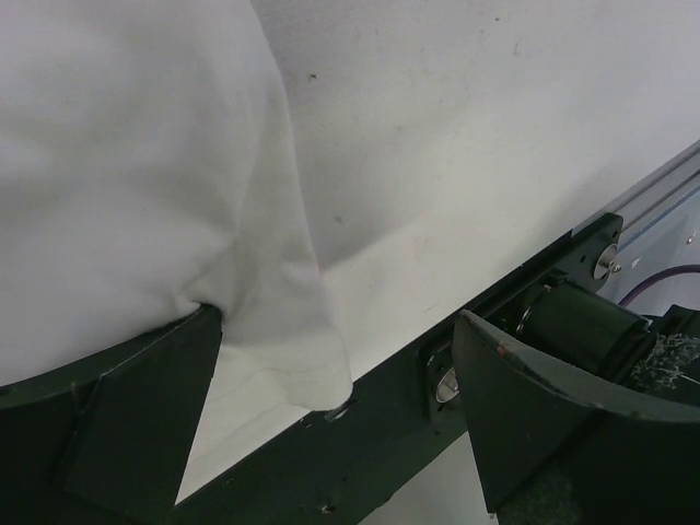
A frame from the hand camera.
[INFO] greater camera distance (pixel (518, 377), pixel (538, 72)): pixel (538, 72)
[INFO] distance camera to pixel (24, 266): 10.5 cm
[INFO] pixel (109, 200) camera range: 10.9 cm
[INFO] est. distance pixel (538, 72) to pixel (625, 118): 10.7 cm
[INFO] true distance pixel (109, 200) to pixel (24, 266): 2.6 cm
